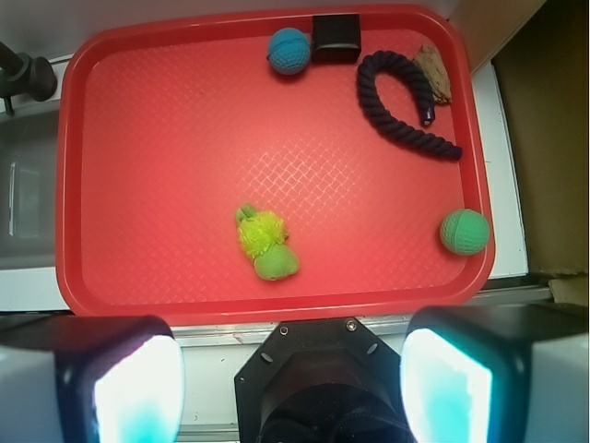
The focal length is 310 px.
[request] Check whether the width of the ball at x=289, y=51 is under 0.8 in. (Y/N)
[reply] N
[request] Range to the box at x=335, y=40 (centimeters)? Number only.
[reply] 29.4
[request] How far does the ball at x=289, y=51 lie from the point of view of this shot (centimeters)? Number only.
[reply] 28.6
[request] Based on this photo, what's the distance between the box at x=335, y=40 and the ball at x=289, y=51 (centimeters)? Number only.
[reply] 4.9
